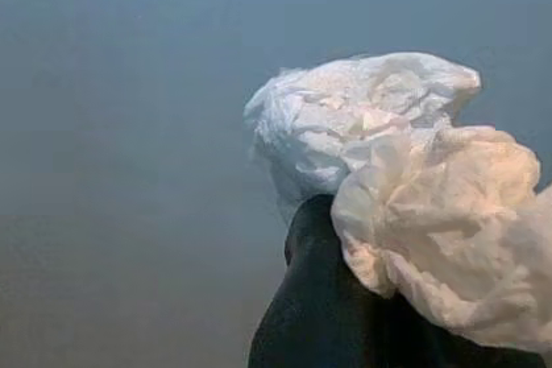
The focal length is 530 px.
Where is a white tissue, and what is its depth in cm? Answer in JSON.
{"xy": [441, 220], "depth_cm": 6.4}
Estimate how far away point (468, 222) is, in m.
0.063
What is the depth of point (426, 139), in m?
0.075
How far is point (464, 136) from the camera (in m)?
0.073
